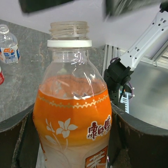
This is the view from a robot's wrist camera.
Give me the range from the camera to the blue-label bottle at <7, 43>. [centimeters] The camera is 42.4 cm from the blue-label bottle at <7, 43>.
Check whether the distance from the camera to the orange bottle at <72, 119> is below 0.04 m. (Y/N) N
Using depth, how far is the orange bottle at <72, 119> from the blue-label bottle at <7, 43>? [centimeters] About 44.6 cm apart.
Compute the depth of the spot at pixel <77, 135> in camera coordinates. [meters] Roughly 0.082 m from the viewpoint.
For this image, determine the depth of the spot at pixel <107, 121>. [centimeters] 9.2 cm or so.
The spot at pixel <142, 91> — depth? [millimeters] It's 654 mm away.
